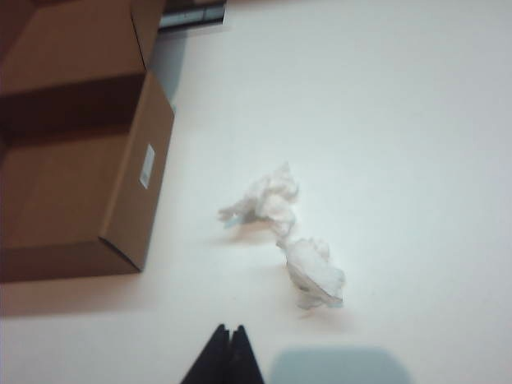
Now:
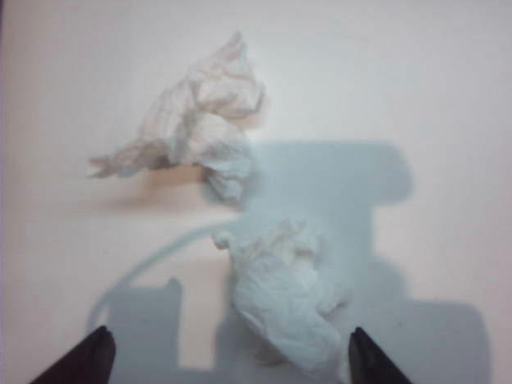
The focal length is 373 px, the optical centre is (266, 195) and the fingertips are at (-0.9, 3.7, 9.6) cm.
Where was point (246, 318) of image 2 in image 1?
[293, 266]
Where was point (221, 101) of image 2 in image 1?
[279, 188]
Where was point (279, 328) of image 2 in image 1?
[309, 268]
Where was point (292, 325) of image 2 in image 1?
[316, 266]
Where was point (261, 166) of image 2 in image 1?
[298, 220]
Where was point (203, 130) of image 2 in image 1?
[270, 200]
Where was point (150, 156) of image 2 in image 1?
[248, 208]
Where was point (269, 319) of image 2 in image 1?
[304, 264]
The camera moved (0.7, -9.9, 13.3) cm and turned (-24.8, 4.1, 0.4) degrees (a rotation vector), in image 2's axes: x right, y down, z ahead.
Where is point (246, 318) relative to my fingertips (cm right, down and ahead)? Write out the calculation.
In image 1: (293, 266)
Lens distortion: small
Without the rotation = (293, 266) rotated by (24.8, -4.1, -0.4) degrees = (266, 102)
Shift in y = 102 - 318 = -216 px
Pixels from centre = 102 - 195 = -93 px
Depth = (focal length * move down - pixels from centre * move ahead) / shift = (373 * (-9.9) - (-93) * 13.3) / (-216) = (-3692.7 - (-1236.9)) / (-216) = -2455.8 / (-216) = 11.4 cm
Right of the camera = (x - centre x) * depth / focal length = (246 - 266) * 11.4 / 373 = -0.6 cm
Down from the camera = (y - centre y) * depth / focal length = (318 - 195) * 11.4 / 373 = 3.8 cm
From the fingertips = (right, down, depth) - fingertips = (-0.6, 3.8, 11.4) - (-0.9, 3.7, 9.6) = (0.3, 0.1, 1.8) cm
Between the fingers? maybe
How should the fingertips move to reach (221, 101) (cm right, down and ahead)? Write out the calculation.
In image 1: (279, 188)
Lens distortion: small
Without the rotation = (279, 188) rotated by (24.8, -4.1, -0.4) degrees = (251, 14)
Shift in y = 14 - 101 = -87 px
Pixels from centre = 14 - 195 = -181 px
Depth = (focal length * move down - pixels from centre * move ahead) / shift = (373 * (-9.9) - (-181) * 13.3) / (-87) = (-3692.7 - (-2407.3)) / (-87) = -1285.4 / (-87) = 14.8 cm
Right of the camera = (x - centre x) * depth / focal length = (221 - 266) * 14.8 / 373 = -1.8 cm
Down from the camera = (y - centre y) * depth / focal length = (101 - 195) * 14.8 / 373 = -3.7 cm
From the fingertips = (right, down, depth) - fingertips = (-1.8, -3.7, 14.8) - (-0.9, 3.7, 9.6) = (-0.9, -7.4, 5.2) cm
Between the fingers? no
